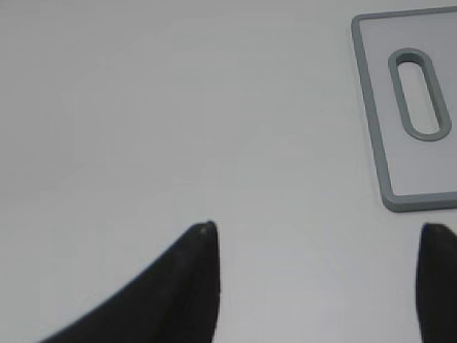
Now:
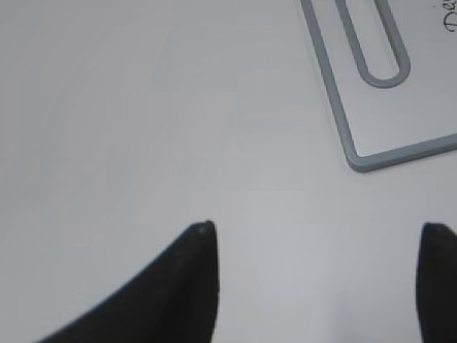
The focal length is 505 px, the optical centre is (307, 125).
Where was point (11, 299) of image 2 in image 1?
[48, 270]
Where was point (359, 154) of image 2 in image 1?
[395, 193]
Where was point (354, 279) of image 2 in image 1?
[375, 306]
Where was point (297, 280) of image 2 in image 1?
[319, 297]
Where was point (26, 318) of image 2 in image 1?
[57, 289]
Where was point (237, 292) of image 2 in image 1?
[260, 299]
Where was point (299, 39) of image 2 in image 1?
[352, 93]
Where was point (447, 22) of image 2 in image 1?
out of view
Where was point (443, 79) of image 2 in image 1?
out of view
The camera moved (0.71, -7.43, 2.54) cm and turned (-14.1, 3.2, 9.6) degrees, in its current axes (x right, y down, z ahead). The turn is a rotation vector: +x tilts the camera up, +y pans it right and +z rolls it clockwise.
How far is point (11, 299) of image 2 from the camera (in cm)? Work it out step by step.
In image 1: (48, 270)
Lens distortion: small
Without the rotation = (48, 270) rotated by (14.1, -3.2, -9.6) degrees = (43, 187)
Shift in y = 187 − 299 = -112 px
Pixels from centre = 187 − 125 = 62 px
Depth = (focal length × move down − pixels from centre × move ahead) / shift = (505 × (-7.43) − 62 × 2.54) / (-112) = (-3752.15 − 157.48) / (-112) = -3909.63 / (-112) = 34.9 cm
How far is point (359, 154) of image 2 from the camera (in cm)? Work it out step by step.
In image 1: (395, 193)
Lens distortion: small
Without the rotation = (395, 193) rotated by (14.1, -3.2, -9.6) degrees = (366, 55)
Shift in y = 55 − 154 = -99 px
Pixels from centre = 55 − 125 = -70 px
Depth = (focal length × move down − pixels from centre × move ahead) / shift = (505 × (-7.43) − (-70) × 2.54) / (-99) = (-3752.15 − (-177.8)) / (-99) = -3574.35 / (-99) = 36.1 cm
